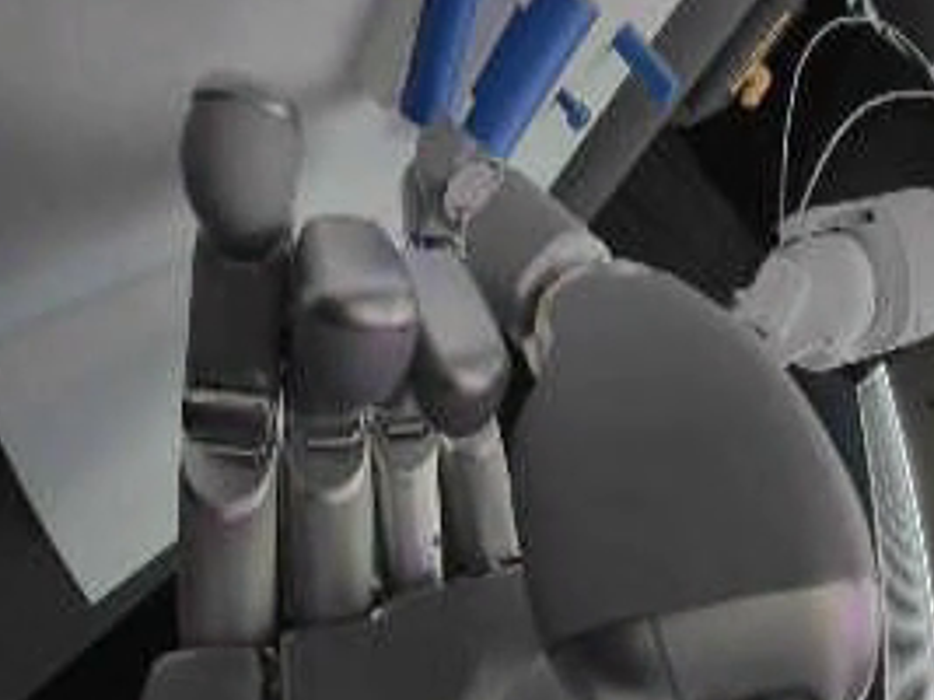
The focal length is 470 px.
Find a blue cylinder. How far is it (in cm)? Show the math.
Position in the image: (547, 33)
Edge pixels: (501, 41), (558, 76)
Size in the image = √((558 − 501)² + (76 − 41)²) = 67 px
Physical size ≈ 2.2 cm
Distance from the camera = focal length × physical size / size in the image = 470 × 2.2 / 67 = 15.4 cm
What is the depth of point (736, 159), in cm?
292.5
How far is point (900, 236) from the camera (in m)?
0.32
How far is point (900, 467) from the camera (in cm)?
196.9
